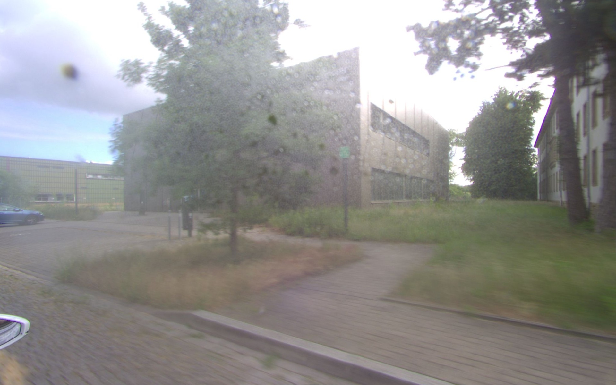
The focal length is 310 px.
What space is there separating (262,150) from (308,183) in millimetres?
2734

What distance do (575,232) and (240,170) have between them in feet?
33.7

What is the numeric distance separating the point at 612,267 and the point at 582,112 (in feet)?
85.5

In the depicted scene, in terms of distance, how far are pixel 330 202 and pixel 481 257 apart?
12.4 m

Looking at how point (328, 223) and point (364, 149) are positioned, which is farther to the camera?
point (364, 149)

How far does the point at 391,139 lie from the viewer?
926 inches

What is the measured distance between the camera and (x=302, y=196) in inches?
304

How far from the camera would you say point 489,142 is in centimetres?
4274

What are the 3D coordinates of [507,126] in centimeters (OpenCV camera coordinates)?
(2636, -911, 4166)

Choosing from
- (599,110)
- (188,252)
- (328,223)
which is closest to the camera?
(188,252)

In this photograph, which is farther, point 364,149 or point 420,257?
point 364,149

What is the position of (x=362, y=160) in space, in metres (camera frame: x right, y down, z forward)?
(3.26, -2.20, 19.01)

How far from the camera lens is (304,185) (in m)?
8.23

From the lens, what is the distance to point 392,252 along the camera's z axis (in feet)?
27.2

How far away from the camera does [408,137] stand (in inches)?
1093

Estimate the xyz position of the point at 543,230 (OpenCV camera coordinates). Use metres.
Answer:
(7.73, 1.00, 10.36)

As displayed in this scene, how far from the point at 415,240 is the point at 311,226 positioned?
161 inches

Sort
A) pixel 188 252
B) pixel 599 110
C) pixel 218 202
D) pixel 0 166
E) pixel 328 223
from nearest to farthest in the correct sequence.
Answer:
1. pixel 218 202
2. pixel 188 252
3. pixel 328 223
4. pixel 599 110
5. pixel 0 166

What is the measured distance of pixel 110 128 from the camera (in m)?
6.15

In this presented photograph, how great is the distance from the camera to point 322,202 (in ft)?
58.8

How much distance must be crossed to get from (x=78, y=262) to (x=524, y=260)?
332 inches

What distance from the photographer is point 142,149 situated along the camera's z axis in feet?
23.6

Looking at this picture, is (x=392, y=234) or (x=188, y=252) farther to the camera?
(x=392, y=234)
